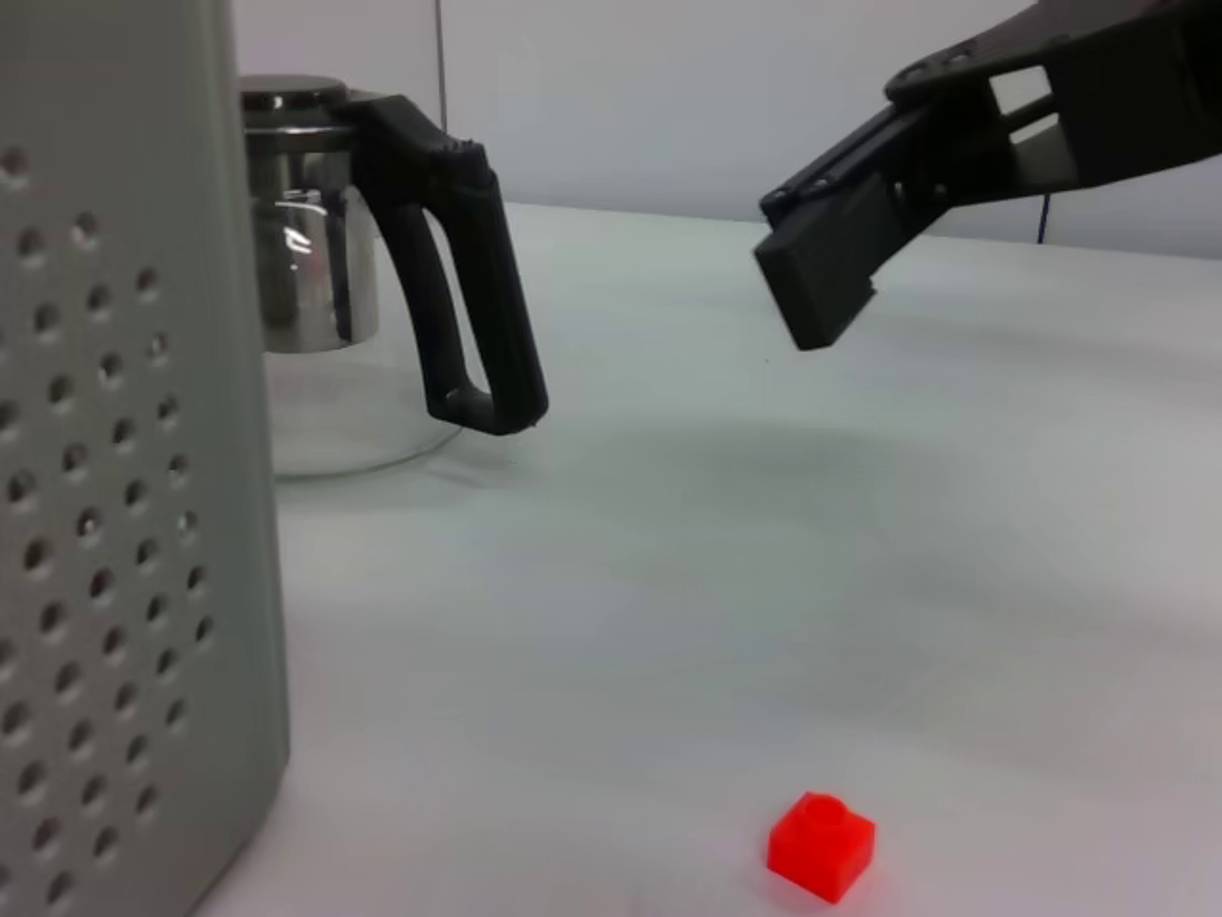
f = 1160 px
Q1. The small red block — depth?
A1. The small red block lies at roughly 0.227 m from the camera.

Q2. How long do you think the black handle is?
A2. In real life, the black handle is about 0.109 m long.

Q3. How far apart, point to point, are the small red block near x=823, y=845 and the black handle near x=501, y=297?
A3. The real-world distance between the small red block and the black handle is approximately 0.197 m.

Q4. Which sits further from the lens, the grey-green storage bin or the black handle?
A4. Depth comparison of the black handle and the grey-green storage bin: the farther is the black handle.

